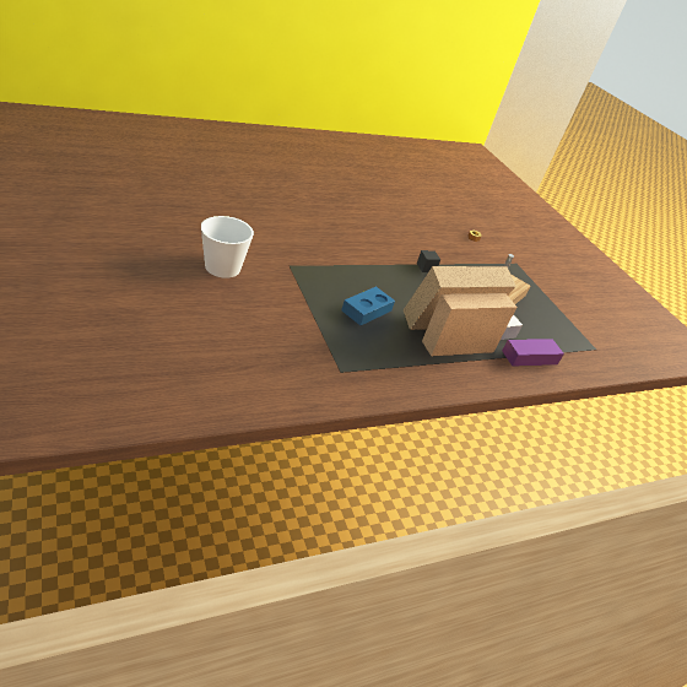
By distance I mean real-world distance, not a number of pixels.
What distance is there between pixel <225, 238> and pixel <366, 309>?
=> ~28.4 centimeters.
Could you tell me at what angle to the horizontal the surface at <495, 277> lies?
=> ~17°.
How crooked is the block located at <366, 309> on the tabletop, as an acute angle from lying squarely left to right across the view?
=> ~45°.
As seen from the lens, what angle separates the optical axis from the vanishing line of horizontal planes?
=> ~39°.
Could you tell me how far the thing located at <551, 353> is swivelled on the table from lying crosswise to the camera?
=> ~16°.
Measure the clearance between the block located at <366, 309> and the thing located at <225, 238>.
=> ~18.7 centimeters.
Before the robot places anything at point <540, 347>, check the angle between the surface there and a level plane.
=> ~1°.
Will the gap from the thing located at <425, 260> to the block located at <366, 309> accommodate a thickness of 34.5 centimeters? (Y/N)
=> N.
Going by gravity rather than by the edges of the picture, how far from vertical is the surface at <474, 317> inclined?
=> ~0°.
